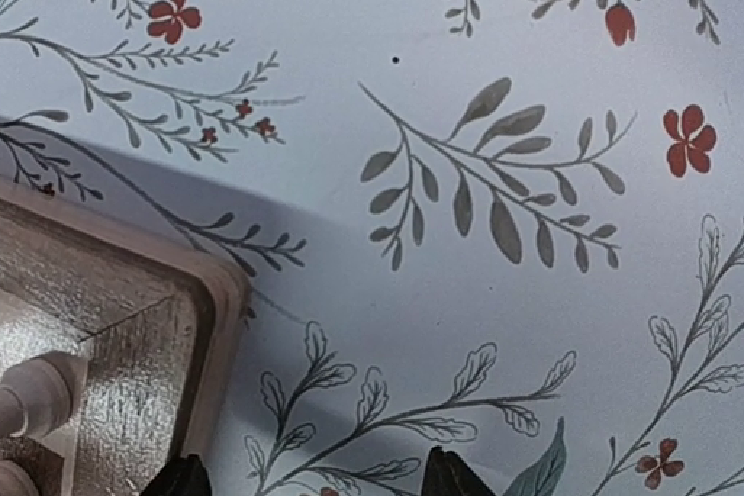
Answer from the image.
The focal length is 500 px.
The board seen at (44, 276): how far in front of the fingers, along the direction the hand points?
1.0 inches
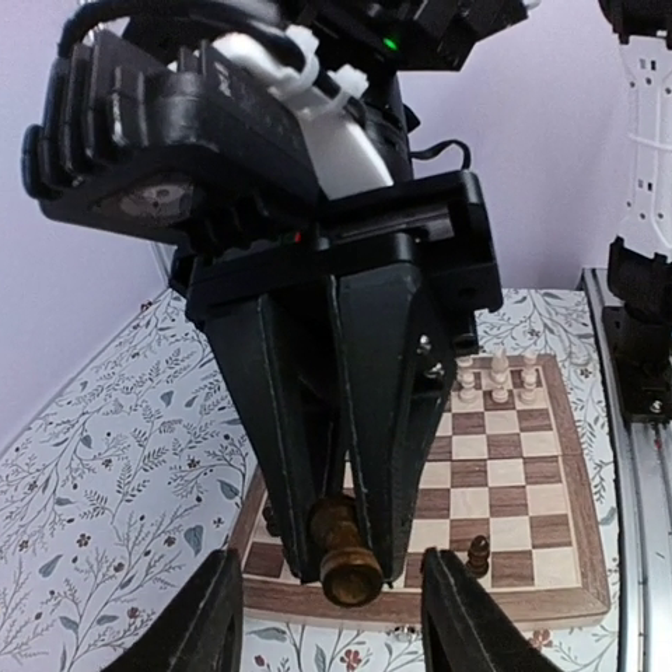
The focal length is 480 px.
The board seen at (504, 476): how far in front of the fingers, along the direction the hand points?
8.3 inches
